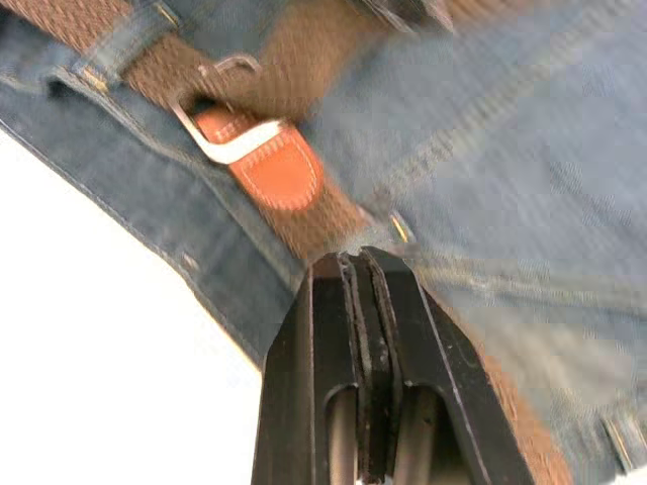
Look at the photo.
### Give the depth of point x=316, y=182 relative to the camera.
The camera is 12.3 cm from point x=316, y=182.

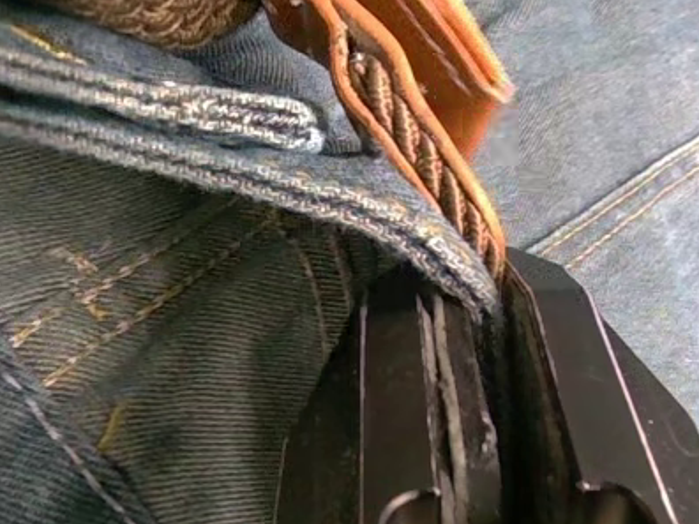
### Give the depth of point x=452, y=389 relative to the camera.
The camera is 6.8 cm from point x=452, y=389.

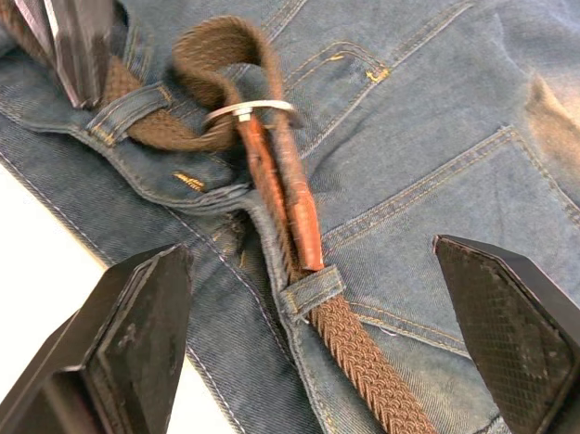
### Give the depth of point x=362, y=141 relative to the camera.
The camera is 23.0 cm from point x=362, y=141.

